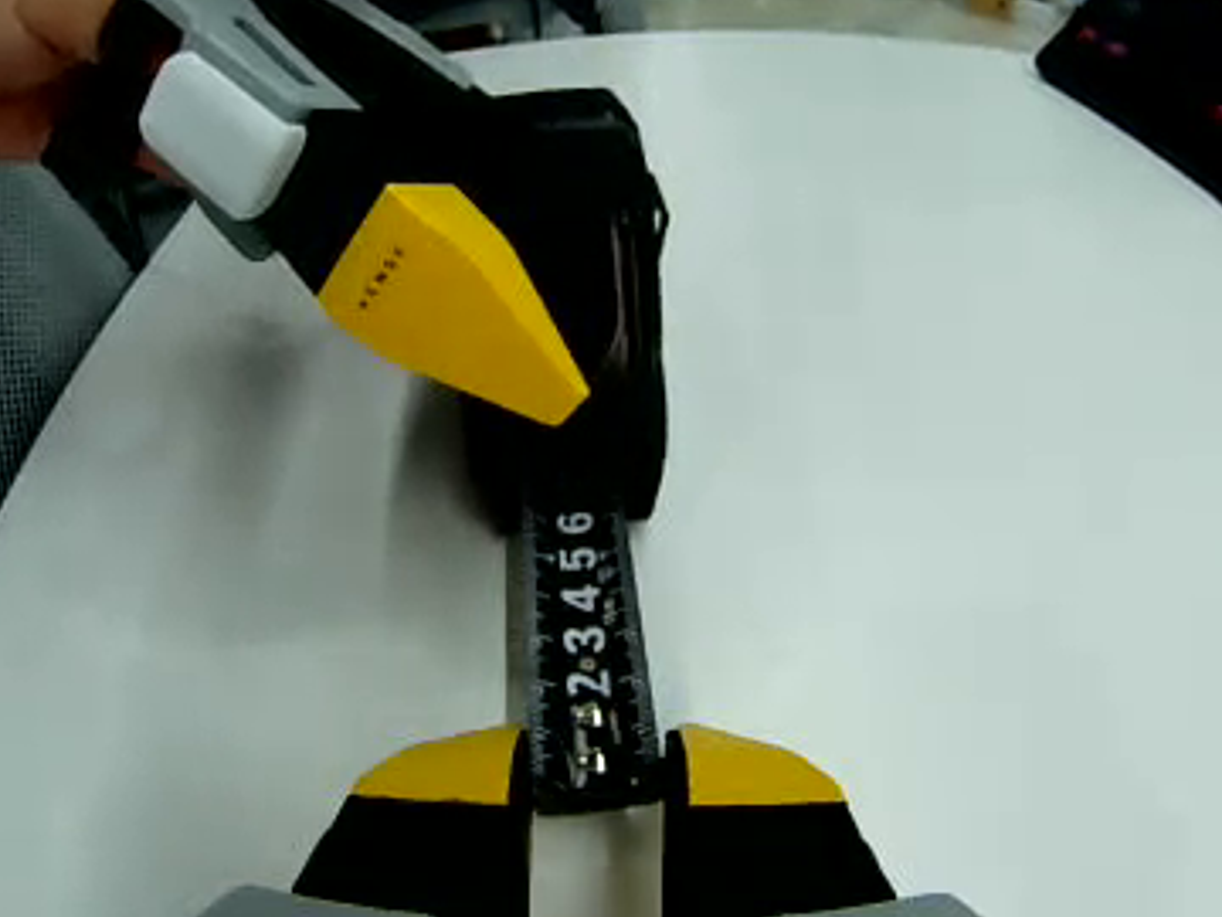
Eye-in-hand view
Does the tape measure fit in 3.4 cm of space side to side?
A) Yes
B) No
A
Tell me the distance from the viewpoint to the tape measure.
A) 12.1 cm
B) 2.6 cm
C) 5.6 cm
A
